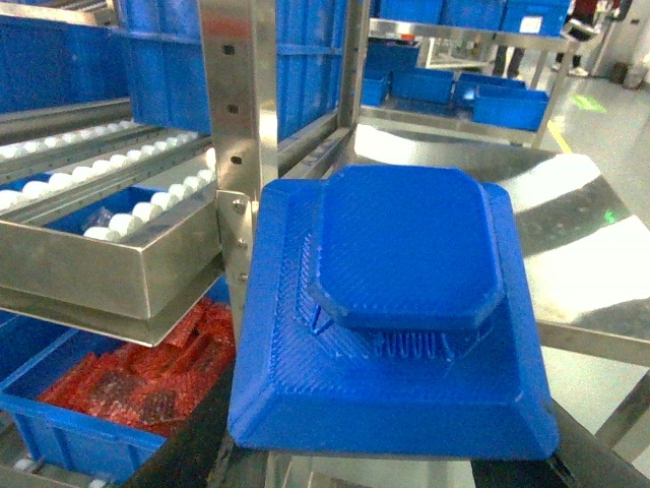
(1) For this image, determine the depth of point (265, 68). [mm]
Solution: About 367 mm
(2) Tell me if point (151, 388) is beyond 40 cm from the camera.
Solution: Yes
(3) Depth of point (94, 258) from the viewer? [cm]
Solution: About 32.9 cm
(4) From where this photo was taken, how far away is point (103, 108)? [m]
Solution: About 0.863 m
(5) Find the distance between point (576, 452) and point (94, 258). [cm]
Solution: About 35.4 cm
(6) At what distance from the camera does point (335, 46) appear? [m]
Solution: About 1.004 m
